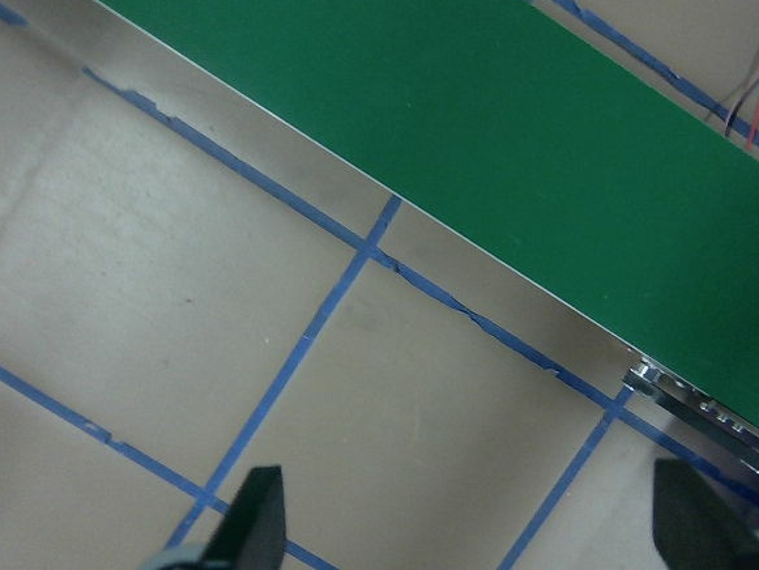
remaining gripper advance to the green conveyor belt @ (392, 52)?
10.0 inches.
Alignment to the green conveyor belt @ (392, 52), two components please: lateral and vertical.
1.2 inches left; 6.4 inches up.
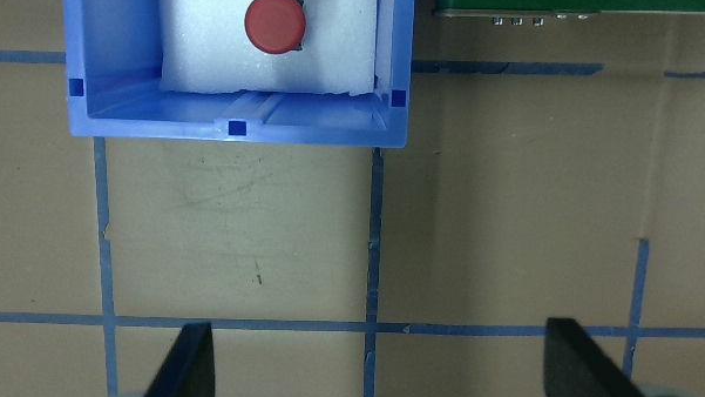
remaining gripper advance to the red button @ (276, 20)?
7.4 inches.
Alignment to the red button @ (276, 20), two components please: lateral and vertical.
1.9 inches left; 4.3 inches up.
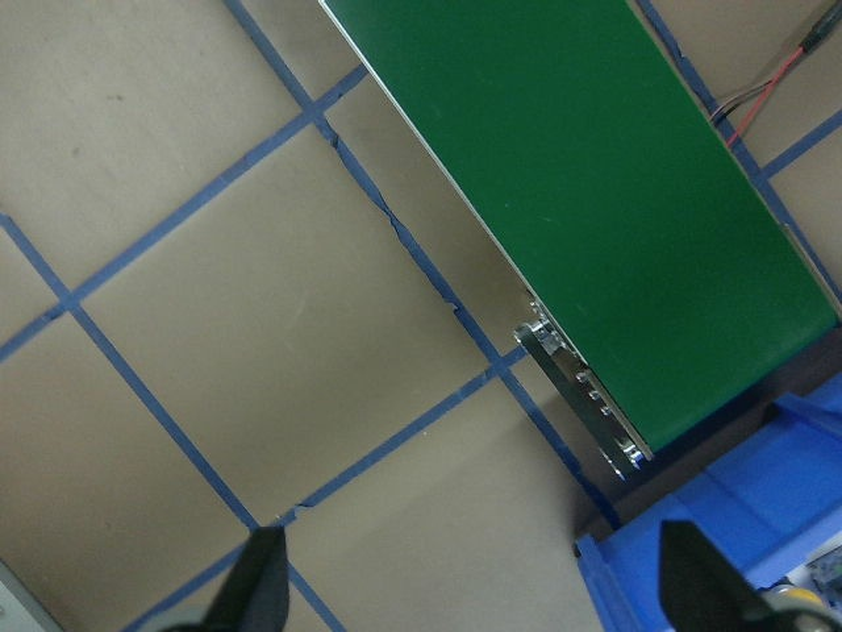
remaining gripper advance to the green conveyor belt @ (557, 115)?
9.5 inches.
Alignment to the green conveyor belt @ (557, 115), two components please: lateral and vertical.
2.8 inches right; 6.2 inches up.
